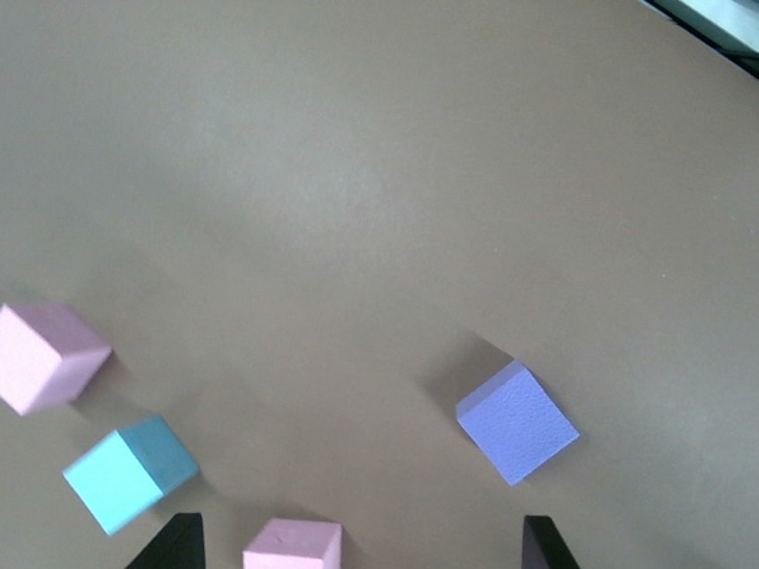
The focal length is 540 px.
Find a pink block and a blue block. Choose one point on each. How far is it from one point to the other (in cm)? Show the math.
Pink block: at (291, 562), depth ≈ 40.0 cm
Blue block: at (509, 415), depth ≈ 37.4 cm
Gap across the image ≈ 19.2 cm
Depth gap = 40.0 - 37.4 = 2.6 cm
Distance = √(gap across the image² + depth gap²) = √(19.2² + 2.6²) = 19.4 cm
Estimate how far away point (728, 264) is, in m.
0.407
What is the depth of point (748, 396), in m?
0.413
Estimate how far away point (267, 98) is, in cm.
43.4
